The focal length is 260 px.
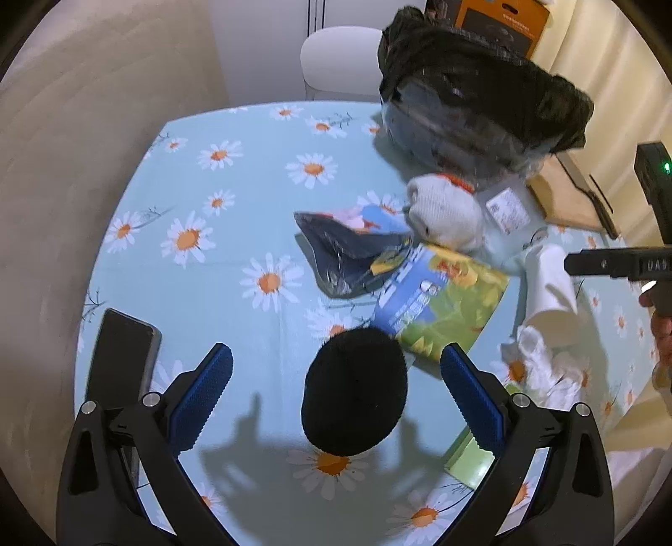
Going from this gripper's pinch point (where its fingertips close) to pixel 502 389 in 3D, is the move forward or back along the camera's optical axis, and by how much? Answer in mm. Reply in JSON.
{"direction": "back", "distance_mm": 60}

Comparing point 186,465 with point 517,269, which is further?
point 517,269

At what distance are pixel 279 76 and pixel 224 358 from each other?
130.4cm

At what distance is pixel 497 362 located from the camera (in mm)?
193

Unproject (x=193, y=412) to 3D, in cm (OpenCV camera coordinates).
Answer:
(-4.8, 4.7, 6.9)

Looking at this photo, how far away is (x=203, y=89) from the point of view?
0.53m

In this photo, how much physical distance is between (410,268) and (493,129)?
0.505ft

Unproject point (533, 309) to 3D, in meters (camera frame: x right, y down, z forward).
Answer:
(0.171, 0.031, 0.174)

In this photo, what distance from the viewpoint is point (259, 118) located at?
335 mm

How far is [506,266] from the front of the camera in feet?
0.79

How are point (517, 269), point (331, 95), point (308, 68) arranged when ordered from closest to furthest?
point (517, 269) → point (308, 68) → point (331, 95)

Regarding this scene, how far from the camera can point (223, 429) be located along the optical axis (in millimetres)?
157

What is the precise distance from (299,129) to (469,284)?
0.966 ft

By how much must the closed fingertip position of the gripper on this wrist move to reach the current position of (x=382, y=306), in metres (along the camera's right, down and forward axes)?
(0.033, -0.012, 0.047)

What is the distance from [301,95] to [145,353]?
4.279ft

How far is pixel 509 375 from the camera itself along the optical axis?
18.7 cm

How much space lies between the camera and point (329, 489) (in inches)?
5.59

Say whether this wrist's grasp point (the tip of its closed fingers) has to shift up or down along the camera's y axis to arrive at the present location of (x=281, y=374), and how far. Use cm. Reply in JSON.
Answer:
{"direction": "down", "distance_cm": 4.1}

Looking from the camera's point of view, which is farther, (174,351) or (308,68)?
(308,68)

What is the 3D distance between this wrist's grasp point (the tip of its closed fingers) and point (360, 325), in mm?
76

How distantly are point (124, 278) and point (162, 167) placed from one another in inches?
6.78

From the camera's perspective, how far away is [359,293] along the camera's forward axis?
0.22 metres

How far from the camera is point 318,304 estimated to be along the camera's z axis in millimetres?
210

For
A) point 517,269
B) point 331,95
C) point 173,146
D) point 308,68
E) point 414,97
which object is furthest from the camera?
point 331,95

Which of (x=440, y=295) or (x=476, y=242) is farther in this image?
(x=476, y=242)

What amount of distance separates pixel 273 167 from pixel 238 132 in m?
0.11

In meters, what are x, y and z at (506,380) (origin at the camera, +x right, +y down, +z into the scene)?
(0.158, 0.098, 0.185)
